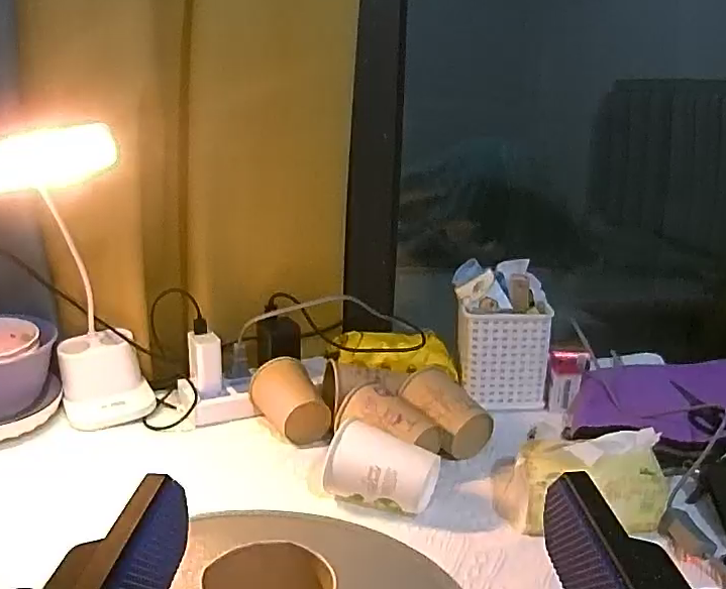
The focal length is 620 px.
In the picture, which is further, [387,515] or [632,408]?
[632,408]

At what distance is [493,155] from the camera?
0.80m

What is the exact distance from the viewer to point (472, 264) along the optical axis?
2.331 ft

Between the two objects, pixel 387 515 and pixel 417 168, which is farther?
pixel 417 168

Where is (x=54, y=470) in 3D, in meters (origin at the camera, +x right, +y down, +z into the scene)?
(-0.292, 0.164, 0.519)

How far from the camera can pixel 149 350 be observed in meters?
0.68

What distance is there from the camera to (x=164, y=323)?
0.69m

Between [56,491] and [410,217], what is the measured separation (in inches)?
20.64

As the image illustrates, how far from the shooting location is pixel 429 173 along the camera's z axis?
77.8 centimetres

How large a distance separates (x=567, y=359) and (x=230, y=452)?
380 millimetres

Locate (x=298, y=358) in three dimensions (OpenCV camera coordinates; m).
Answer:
(-0.071, 0.070, 0.681)

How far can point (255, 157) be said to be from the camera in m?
0.64

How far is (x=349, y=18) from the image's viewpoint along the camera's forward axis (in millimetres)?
589

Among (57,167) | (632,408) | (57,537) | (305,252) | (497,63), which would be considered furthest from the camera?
(497,63)

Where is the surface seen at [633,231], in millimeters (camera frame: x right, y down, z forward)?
(430, -103, 922)

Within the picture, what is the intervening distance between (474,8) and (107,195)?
1.649ft

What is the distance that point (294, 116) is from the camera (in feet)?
2.06

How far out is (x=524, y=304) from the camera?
0.67 m

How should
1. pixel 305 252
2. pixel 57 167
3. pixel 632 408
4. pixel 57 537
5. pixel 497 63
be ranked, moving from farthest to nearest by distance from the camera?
pixel 497 63
pixel 305 252
pixel 632 408
pixel 57 167
pixel 57 537

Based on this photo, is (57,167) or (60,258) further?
(60,258)

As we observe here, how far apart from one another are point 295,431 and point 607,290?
58.3cm

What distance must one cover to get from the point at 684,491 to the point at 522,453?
0.15 meters

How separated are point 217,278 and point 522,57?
0.49m
